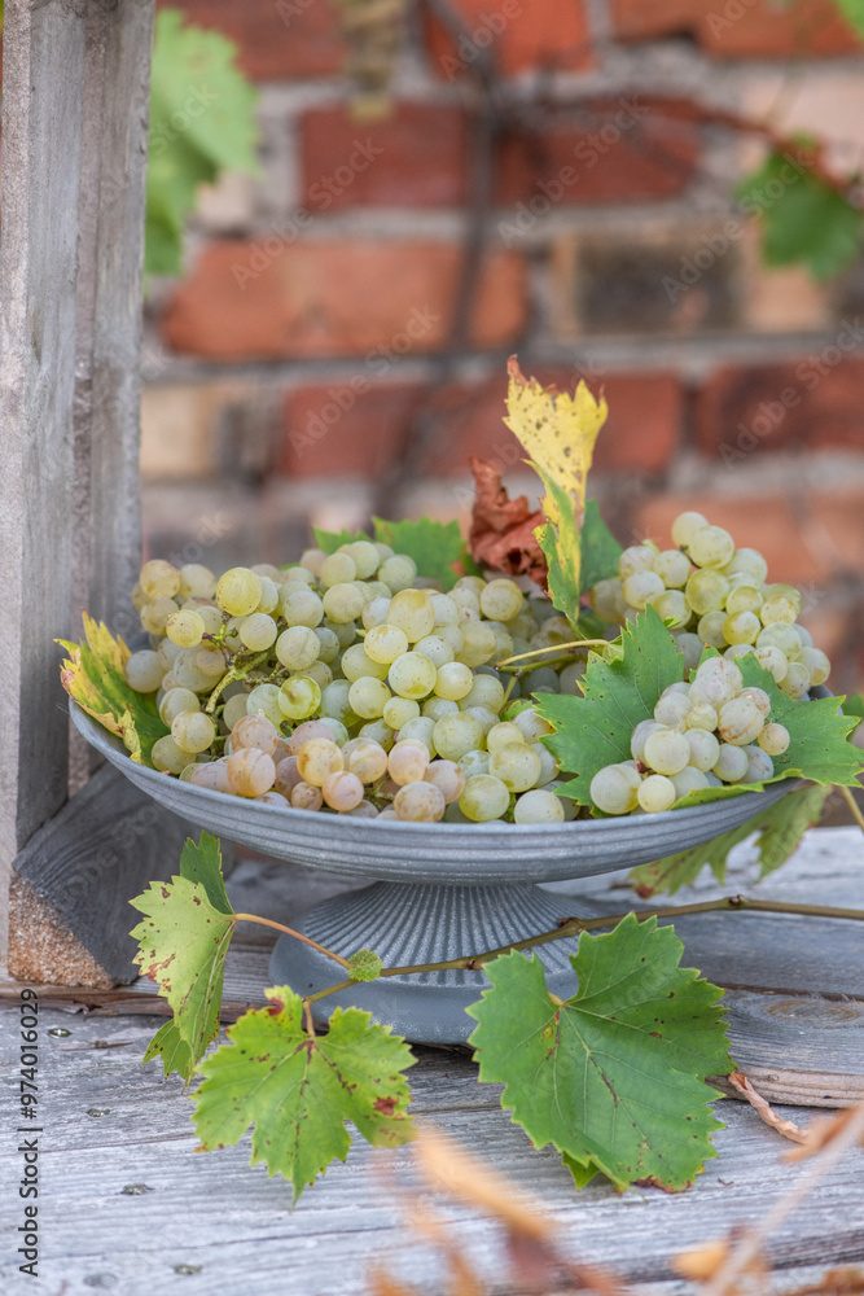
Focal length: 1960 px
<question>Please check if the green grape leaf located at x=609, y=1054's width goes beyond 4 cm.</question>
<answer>yes</answer>
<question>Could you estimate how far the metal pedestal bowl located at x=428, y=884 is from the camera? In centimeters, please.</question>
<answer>about 74.7 cm</answer>
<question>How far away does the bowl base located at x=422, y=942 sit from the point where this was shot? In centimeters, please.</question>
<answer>about 76.0 cm</answer>
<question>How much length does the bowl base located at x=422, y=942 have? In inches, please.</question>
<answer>about 4.7 in</answer>
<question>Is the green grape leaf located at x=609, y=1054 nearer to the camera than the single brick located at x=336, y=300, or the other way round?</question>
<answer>the green grape leaf</answer>
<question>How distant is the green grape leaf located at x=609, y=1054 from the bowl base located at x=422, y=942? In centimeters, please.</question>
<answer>about 10.5 cm</answer>
